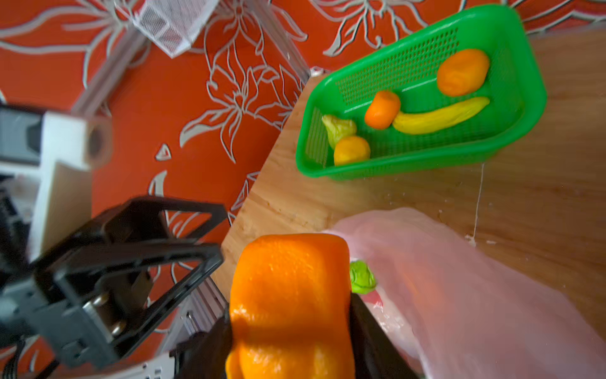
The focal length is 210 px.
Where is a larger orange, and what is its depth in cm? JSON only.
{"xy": [461, 71], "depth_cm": 36.6}
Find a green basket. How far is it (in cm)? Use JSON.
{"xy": [401, 69], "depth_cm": 45.5}
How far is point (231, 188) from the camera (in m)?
0.700
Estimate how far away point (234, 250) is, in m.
0.615
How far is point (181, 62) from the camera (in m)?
0.538
